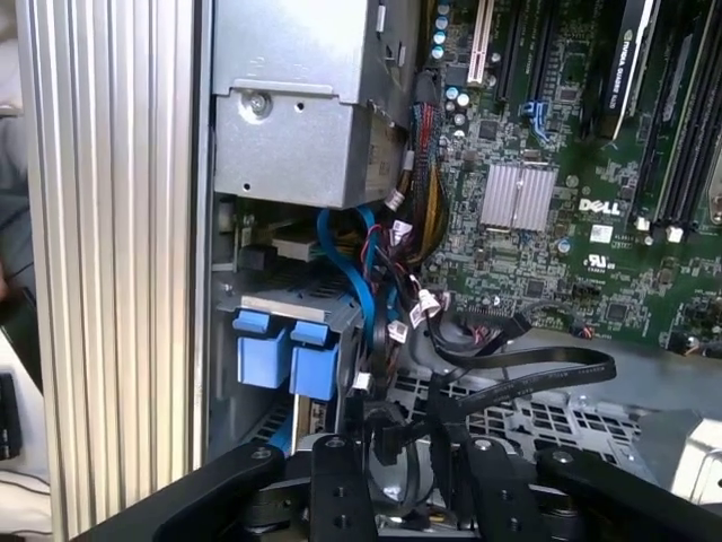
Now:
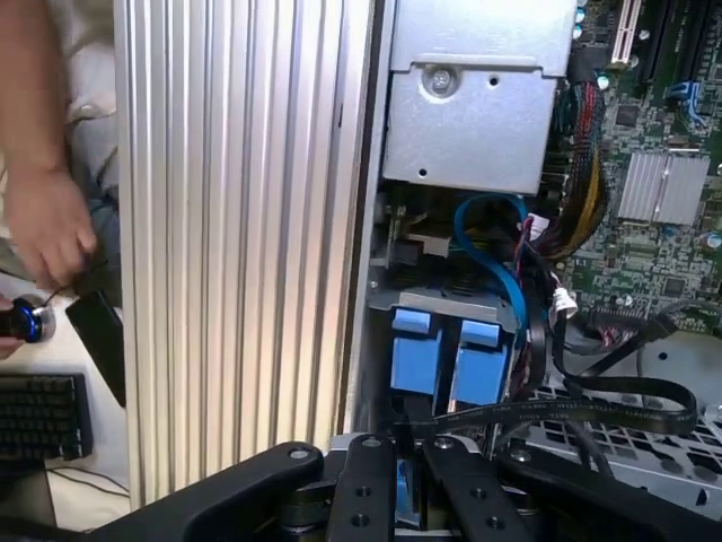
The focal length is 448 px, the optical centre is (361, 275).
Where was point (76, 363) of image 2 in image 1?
[2, 363]
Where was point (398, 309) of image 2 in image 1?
[242, 311]
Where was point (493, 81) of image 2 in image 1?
[300, 106]
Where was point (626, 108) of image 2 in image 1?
[487, 123]
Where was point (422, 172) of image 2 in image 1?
[246, 186]
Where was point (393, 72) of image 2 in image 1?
[215, 96]
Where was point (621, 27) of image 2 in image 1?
[474, 50]
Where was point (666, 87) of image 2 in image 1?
[520, 105]
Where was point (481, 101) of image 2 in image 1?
[290, 123]
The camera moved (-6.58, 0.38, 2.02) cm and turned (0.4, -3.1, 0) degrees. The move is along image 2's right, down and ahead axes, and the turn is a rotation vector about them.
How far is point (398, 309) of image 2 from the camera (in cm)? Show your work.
Match in image 1: (242, 311)
Lens distortion: small
Without the rotation = (242, 311) rotated by (-0.4, 3.1, 0) degrees = (268, 314)
Disparity in x = 268 - 398 = -130 px
Pixels from centre = 268 - 361 = -93 px
Depth = (focal length · move right - pixels from centre · move ahead) / disparity = (448 · (-6.58) - (-93) · 2.02) / (-130) = (-2947.84 - (-187.86)) / (-130) = -2759.98 / (-130) = 21.2 cm
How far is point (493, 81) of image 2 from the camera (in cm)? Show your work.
Match in image 1: (300, 106)
Lens distortion: small
Without the rotation = (300, 106) rotated by (-0.4, 3.1, 0) degrees = (325, 111)
Disparity in x = 325 - 493 = -168 px
Pixels from centre = 325 - 361 = -36 px
Depth = (focal length · move right - pixels from centre · move ahead) / disparity = (448 · (-6.58) - (-36) · 2.02) / (-168) = (-2947.84 - (-72.72)) / (-168) = -2875.12 / (-168) = 17.1 cm
